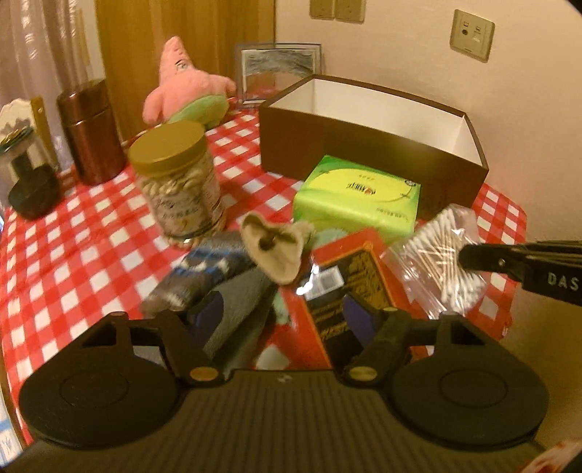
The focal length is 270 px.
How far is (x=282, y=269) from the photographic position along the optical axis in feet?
0.715

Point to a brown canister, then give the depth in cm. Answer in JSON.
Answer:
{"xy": [91, 131], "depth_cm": 37.6}

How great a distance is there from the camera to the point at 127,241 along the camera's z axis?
1.122 ft

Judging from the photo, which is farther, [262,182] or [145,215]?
[262,182]

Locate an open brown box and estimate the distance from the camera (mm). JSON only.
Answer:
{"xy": [363, 153], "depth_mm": 350}

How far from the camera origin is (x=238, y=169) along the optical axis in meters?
0.459

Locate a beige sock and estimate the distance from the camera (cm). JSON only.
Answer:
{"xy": [273, 247], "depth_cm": 22.3}

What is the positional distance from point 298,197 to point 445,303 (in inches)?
7.10

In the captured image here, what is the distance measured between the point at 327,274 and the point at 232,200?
21.6cm

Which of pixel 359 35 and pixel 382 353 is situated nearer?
pixel 382 353

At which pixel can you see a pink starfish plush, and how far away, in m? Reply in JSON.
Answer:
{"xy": [186, 91], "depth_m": 0.475}

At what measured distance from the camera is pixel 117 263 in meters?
0.315

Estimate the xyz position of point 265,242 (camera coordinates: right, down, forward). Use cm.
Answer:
(-1.5, 0.9, 22.5)

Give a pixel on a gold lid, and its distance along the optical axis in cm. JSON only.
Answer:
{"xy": [170, 145], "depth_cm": 26.2}

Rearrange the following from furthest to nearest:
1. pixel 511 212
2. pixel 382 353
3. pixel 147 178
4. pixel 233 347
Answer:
pixel 511 212, pixel 147 178, pixel 233 347, pixel 382 353

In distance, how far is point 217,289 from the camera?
0.734 feet

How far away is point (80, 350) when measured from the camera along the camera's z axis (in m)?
0.057

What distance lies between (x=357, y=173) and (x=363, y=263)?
118 millimetres

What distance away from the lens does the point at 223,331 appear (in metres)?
0.197

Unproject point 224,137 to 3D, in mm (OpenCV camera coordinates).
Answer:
(-127, -197, 543)

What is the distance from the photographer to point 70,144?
1.221ft

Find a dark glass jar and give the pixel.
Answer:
(29, 182)

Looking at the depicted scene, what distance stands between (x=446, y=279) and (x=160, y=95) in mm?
571
